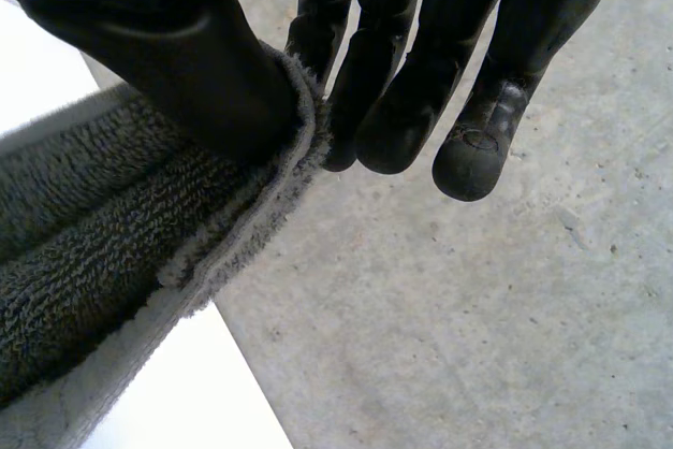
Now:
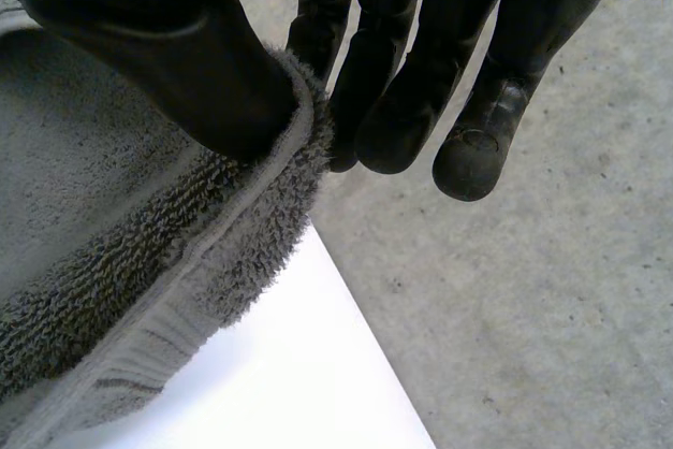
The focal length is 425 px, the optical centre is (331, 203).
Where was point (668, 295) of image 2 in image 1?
[480, 334]
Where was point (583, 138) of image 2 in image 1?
[419, 208]
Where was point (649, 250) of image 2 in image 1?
[467, 299]
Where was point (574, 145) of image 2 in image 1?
[413, 214]
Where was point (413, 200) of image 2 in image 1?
[290, 258]
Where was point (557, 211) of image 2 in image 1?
[401, 267]
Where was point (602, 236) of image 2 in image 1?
[435, 288]
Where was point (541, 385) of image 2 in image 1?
[393, 415]
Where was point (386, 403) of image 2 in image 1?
[263, 442]
